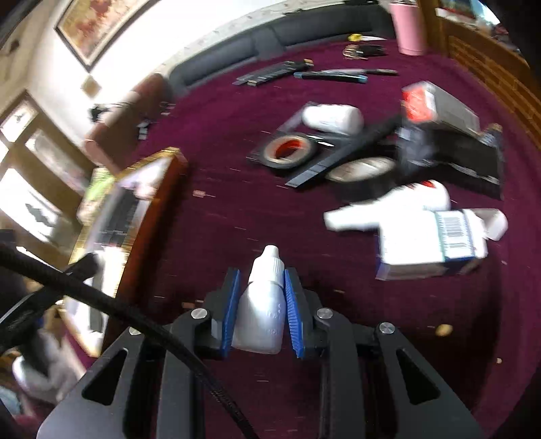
### Give me the depth of the tray at (x=159, y=203). I need it in centimeters. Digits only.
26.0

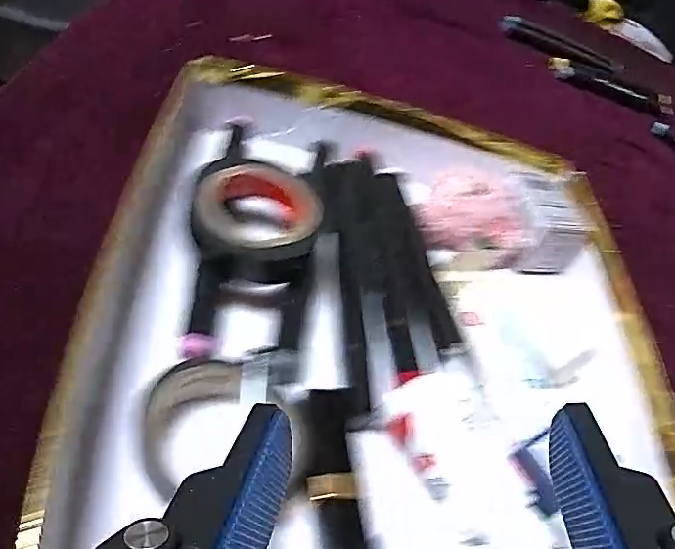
### Give me the depth of the gold-rimmed white tray at (x=98, y=291). I need it in centimeters. Digits only.
18.8

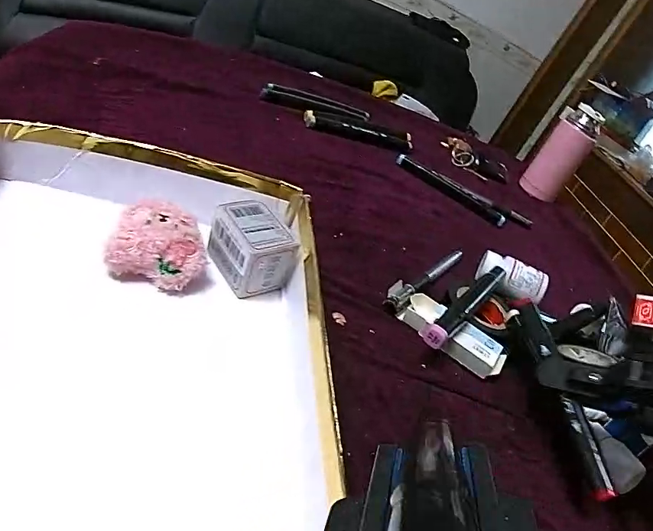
### Give me the depth of the box at (x=316, y=314). I need it in centimeters. Digits only.
22.3

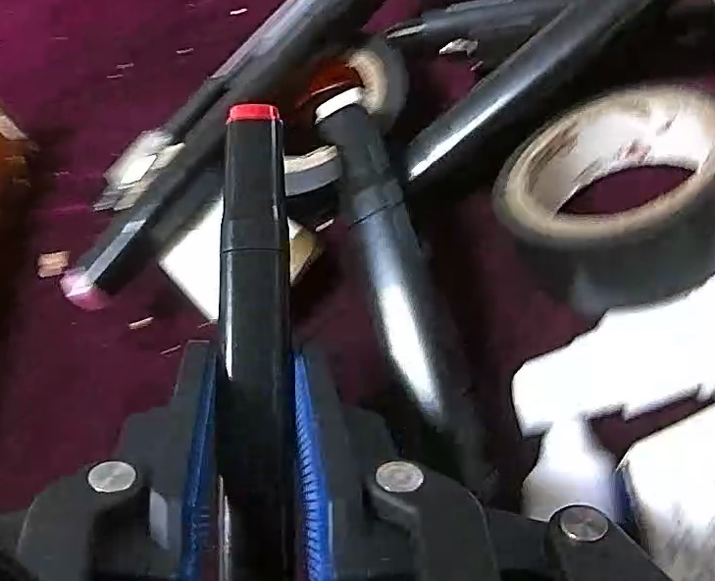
### Give me the depth of the red-capped marker at (x=250, y=272). I need it in centimeters. Digits only.
11.9

